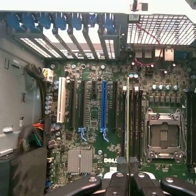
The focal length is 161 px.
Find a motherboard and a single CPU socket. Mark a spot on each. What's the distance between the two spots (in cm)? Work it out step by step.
Motherboard: pixel (91, 73), depth ≈ 31.9 cm
Single CPU socket: pixel (162, 135), depth ≈ 30.7 cm
Offset across the image ≈ 18.2 cm
Depth offset = 31.9 - 30.7 = 1.2 cm
Distance = √(offset across the image² + depth offset²) = √(18.2² + 1.2²) = 18.2 cm
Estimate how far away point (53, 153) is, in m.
0.307
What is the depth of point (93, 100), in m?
0.315
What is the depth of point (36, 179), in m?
0.250
